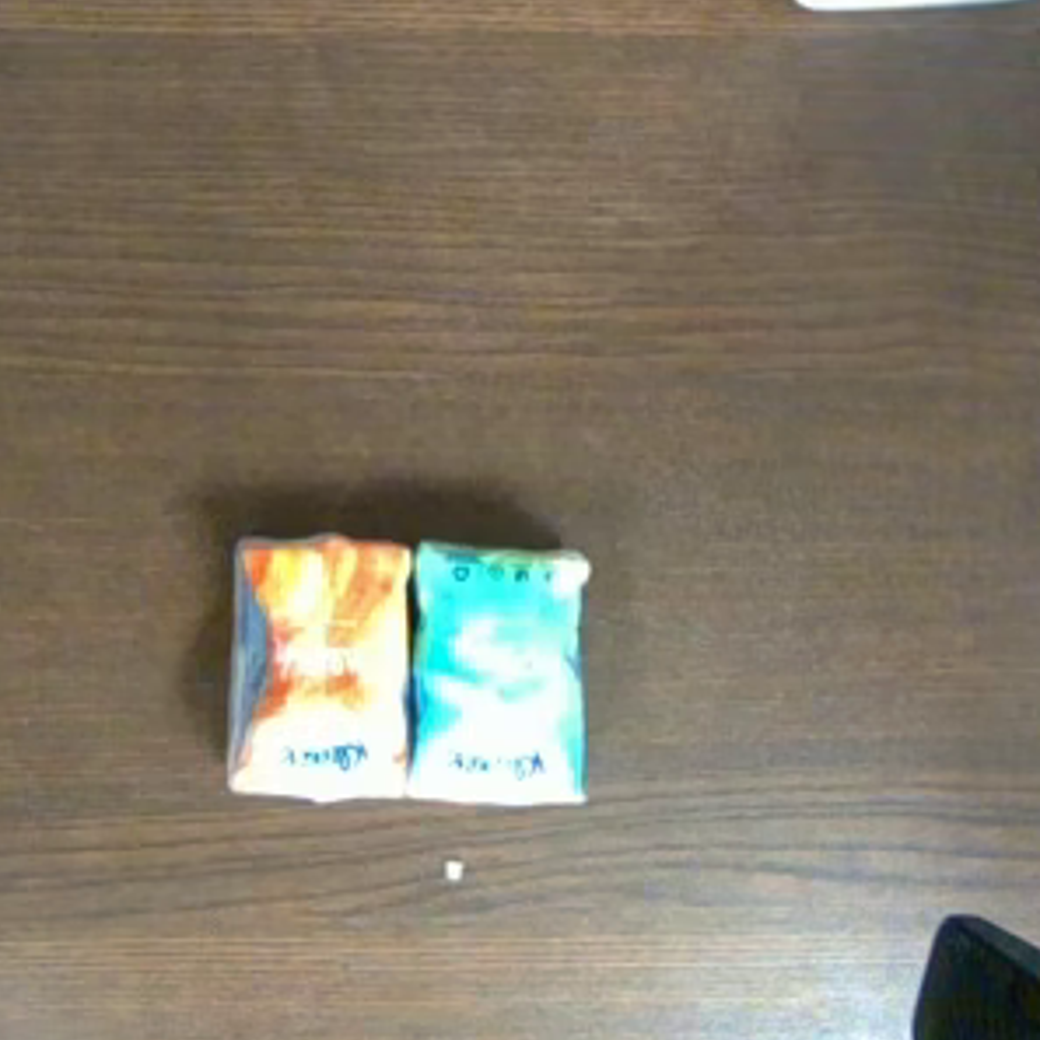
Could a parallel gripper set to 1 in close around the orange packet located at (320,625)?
no

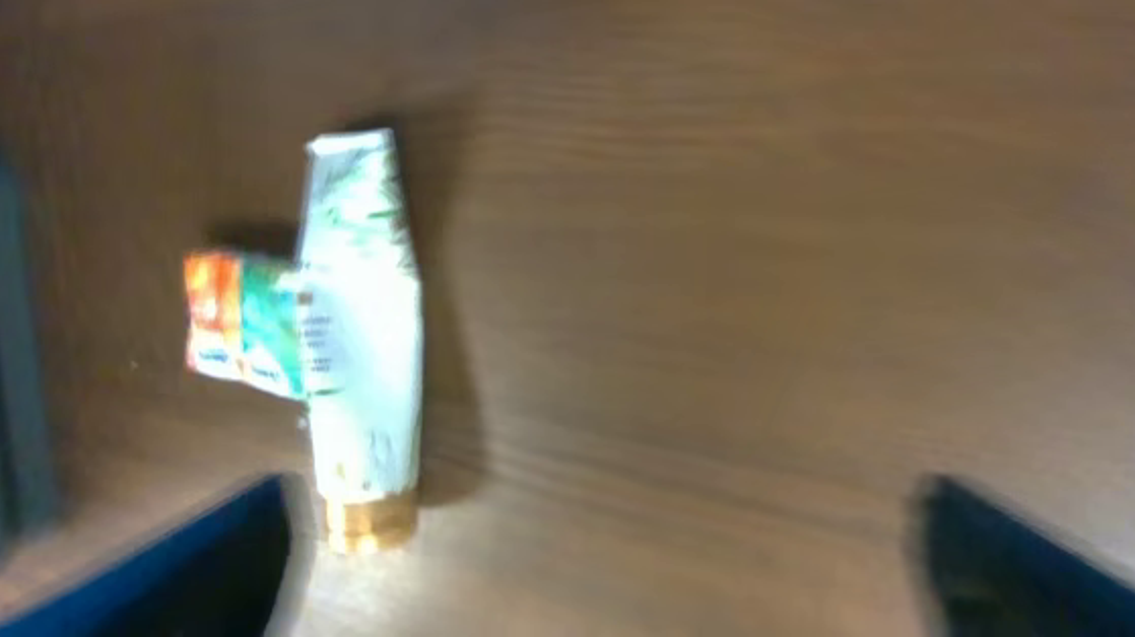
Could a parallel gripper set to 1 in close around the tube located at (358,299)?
no

